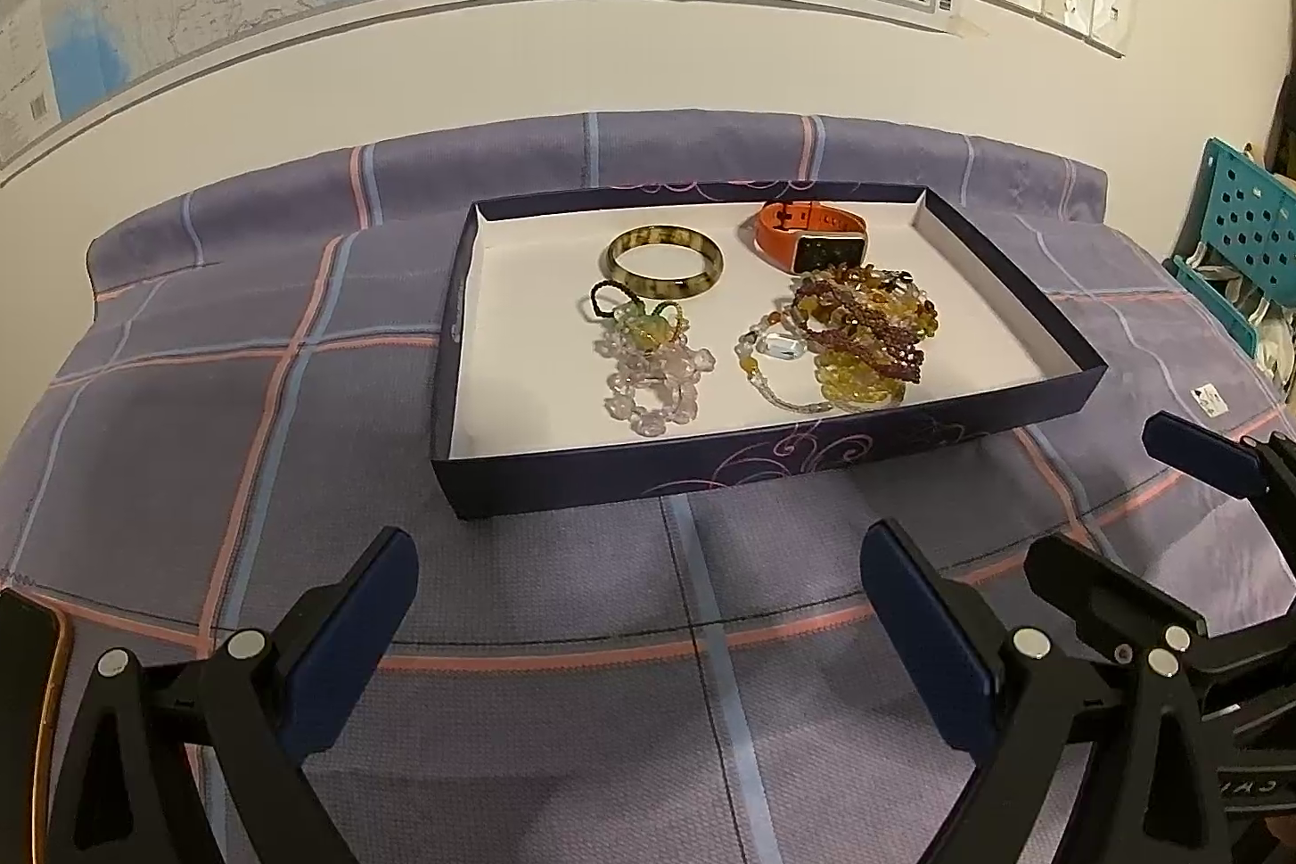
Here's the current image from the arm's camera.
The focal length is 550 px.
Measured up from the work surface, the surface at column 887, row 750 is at 0.000 m.
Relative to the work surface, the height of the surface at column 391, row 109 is 0.061 m.
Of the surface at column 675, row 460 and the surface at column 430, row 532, the surface at column 675, row 460 is higher.
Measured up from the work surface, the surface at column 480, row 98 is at 0.059 m.
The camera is 0.161 m above the work surface.
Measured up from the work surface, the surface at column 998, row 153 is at 0.032 m.
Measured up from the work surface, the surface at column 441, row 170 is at 0.016 m.
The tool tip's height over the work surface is 0.044 m.
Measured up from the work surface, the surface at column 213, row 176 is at 0.043 m.
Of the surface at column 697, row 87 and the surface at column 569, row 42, the surface at column 697, row 87 is lower.
